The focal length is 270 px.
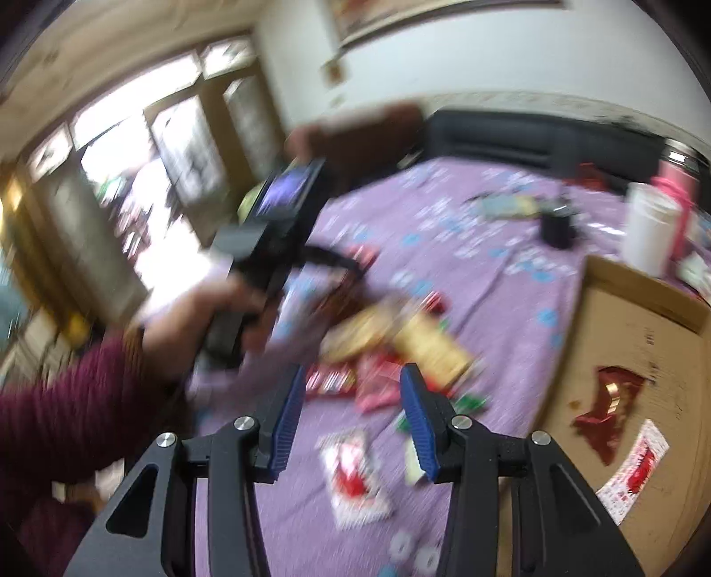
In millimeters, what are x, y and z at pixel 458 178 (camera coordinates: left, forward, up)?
(-244, 553, 277)

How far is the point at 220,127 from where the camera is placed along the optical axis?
95.59 inches

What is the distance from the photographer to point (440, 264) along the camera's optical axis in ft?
1.091

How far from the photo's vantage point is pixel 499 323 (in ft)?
0.776

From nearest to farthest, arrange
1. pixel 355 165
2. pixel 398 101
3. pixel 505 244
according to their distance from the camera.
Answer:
pixel 505 244
pixel 355 165
pixel 398 101

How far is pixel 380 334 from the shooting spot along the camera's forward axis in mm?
217

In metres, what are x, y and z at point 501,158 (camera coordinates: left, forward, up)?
(-0.780, 1.144, 0.736)

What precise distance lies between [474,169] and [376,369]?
59.1cm

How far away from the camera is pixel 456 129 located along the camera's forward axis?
1290 mm

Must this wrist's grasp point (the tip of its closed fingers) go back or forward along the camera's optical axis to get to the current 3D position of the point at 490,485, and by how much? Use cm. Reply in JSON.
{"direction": "back", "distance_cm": 8.1}

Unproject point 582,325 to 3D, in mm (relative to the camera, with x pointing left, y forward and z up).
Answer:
(-223, 195, -26)

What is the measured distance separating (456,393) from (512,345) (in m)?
0.071

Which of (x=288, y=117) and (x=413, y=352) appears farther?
(x=288, y=117)

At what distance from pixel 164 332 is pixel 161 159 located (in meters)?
3.223

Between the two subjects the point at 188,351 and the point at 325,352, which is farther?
the point at 325,352

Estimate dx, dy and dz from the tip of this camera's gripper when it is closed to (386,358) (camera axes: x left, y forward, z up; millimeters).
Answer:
(-28, 98, -15)

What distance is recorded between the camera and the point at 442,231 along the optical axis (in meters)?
0.393

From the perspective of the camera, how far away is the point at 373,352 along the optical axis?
0.230 meters

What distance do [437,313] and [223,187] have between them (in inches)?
128.75

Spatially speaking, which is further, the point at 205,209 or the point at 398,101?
the point at 205,209

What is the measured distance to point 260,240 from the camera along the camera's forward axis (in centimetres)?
19.0

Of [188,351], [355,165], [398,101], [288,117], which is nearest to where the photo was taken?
[188,351]

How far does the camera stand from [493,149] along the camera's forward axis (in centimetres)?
116.6

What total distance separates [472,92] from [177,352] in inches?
75.32

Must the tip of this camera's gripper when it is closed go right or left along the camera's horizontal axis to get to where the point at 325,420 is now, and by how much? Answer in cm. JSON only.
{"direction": "left", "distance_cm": 2.4}

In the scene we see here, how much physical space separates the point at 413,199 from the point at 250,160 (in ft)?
10.149

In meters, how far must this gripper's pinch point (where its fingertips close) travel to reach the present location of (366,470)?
0.098
